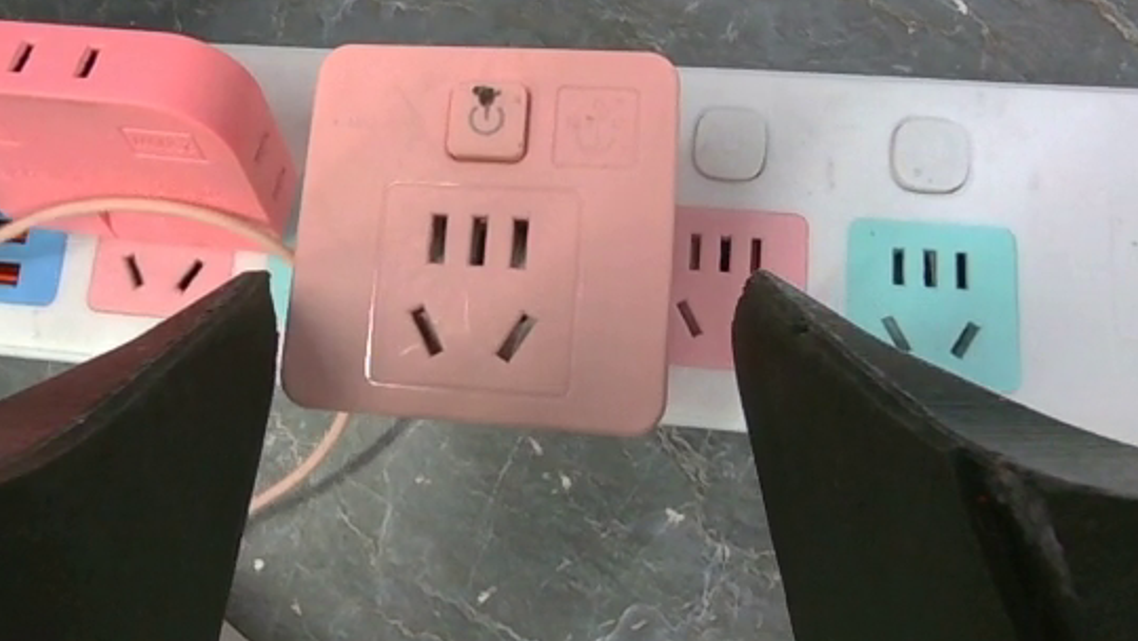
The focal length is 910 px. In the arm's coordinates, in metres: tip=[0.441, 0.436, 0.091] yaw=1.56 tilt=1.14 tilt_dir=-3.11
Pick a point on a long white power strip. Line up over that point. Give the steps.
Long white power strip: at (1012, 209)
Going straight down, the gripper lands at: (504, 288)
Gap right in the image: about 0.102 m
Gap up in the image: about 0.021 m
Image right, in the arm's axes = (cos(yaw), sin(yaw)) = (cos(1.56), sin(1.56)) = (0.011, 1.000)
Image up, in the arm's axes = (-sin(yaw), cos(yaw)) = (-1.000, 0.011)
Move = gap right * image right + gap up * image up = 0.102 * (0.011, 1.000) + 0.021 * (-1.000, 0.011) = (-0.020, 0.102) m
Target = tip + move = (0.441, 0.436) + (-0.020, 0.102) = (0.421, 0.538) m
Length of the move = sqrt((-0.020)^2 + 0.102^2) = 0.104 m
Already lined up (within 0.02 m)? 0.104 >= 0.02, so no
